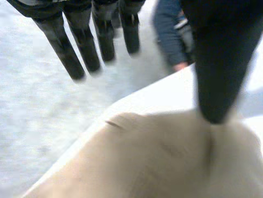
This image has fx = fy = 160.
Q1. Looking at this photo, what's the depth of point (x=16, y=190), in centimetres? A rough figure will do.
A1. 51 cm

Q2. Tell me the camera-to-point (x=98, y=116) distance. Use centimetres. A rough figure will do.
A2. 84 cm

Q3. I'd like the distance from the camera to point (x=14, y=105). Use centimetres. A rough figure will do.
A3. 58 cm

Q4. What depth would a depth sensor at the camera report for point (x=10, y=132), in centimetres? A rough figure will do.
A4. 55 cm

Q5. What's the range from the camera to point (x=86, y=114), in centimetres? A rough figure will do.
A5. 79 cm

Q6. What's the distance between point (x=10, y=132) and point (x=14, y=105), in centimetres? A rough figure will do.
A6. 10 cm

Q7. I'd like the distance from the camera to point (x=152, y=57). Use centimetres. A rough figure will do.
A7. 147 cm

